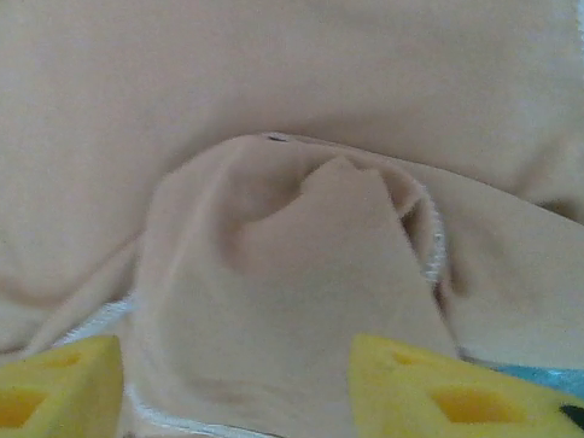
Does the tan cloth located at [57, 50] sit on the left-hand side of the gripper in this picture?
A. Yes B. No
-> A
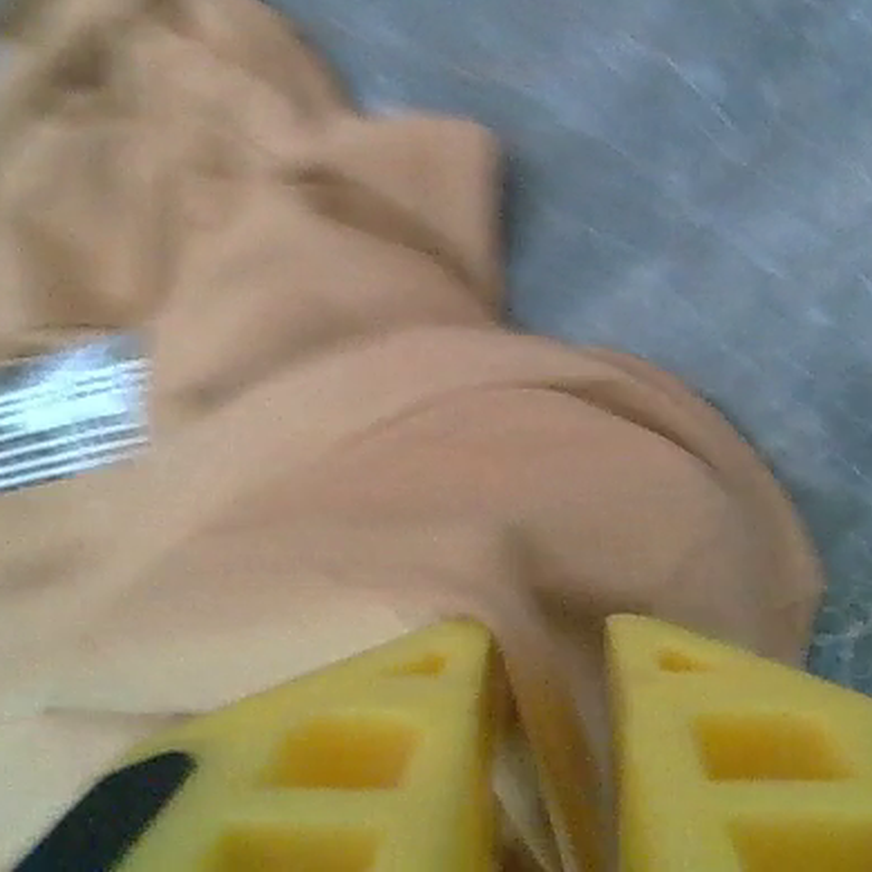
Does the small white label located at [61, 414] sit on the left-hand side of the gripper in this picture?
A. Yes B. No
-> A
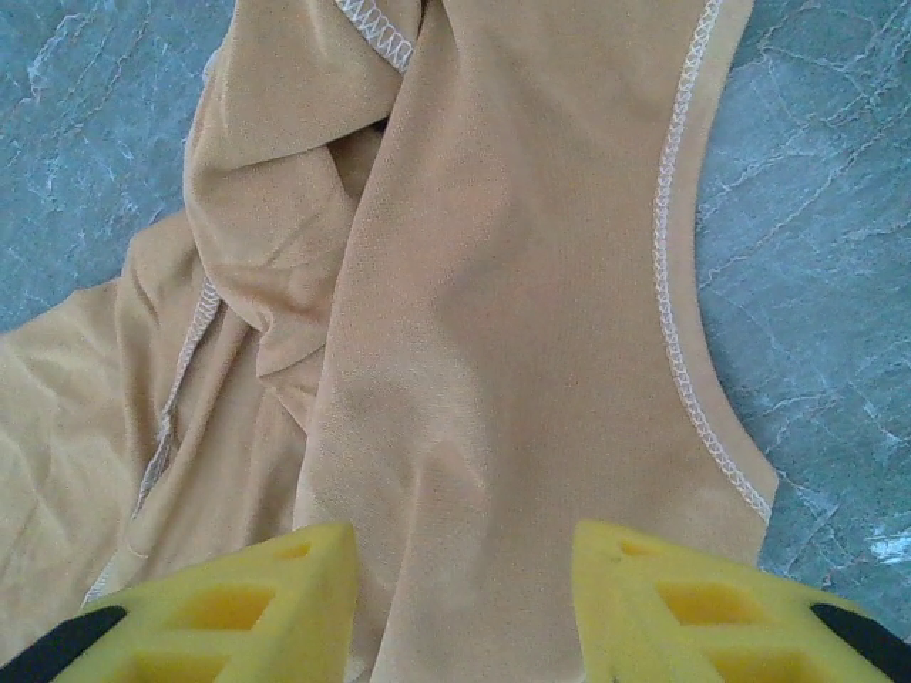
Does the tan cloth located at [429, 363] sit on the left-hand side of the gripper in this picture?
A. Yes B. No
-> A
